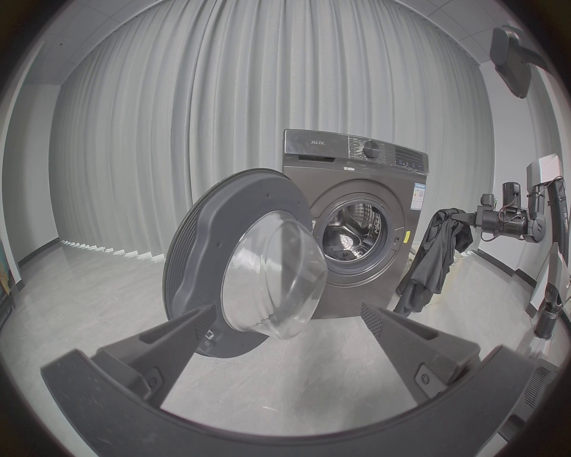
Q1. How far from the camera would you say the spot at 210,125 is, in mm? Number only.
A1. 869

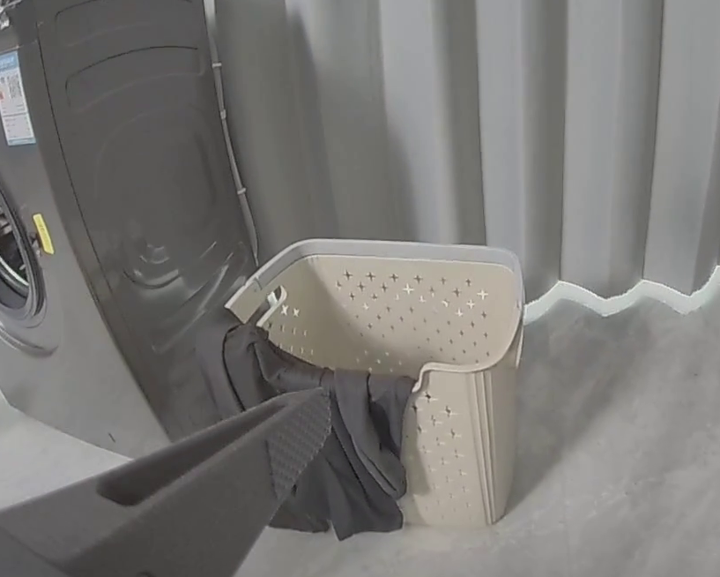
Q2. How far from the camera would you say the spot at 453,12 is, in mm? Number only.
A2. 777

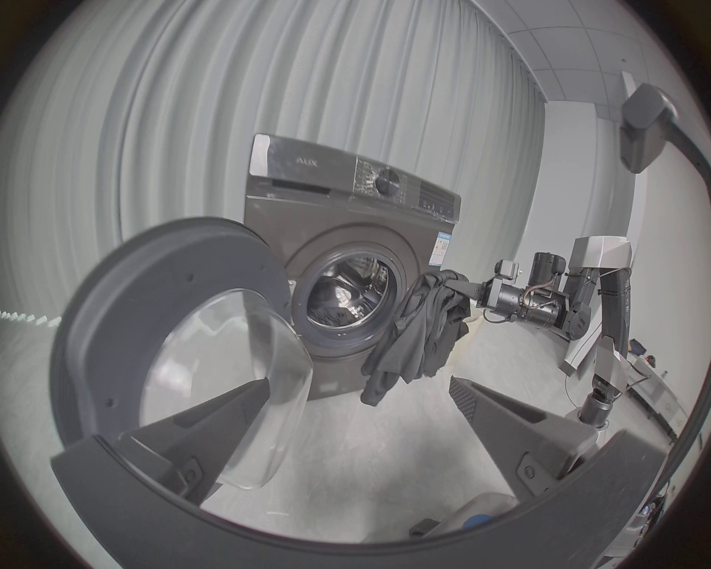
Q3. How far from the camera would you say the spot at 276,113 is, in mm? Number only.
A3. 639

